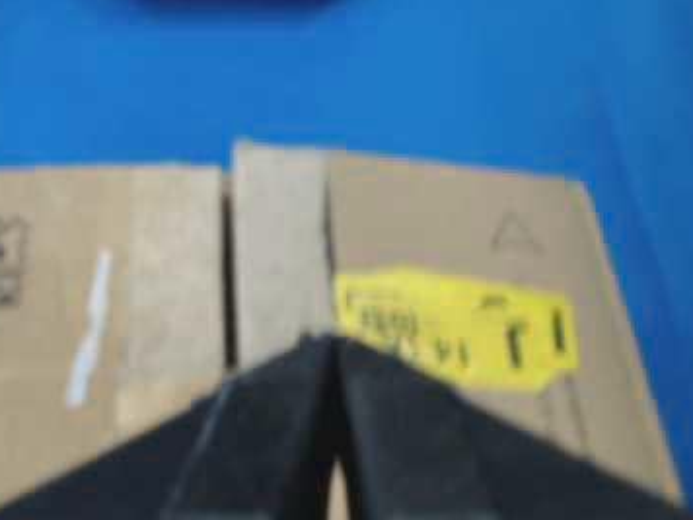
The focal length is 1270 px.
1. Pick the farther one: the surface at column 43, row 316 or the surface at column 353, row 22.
surface at column 353, row 22
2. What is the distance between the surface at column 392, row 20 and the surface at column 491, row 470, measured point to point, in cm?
48.9
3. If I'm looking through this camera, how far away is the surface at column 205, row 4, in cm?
57.7
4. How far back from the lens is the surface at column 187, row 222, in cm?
32.3
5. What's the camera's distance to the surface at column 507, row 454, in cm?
11.3
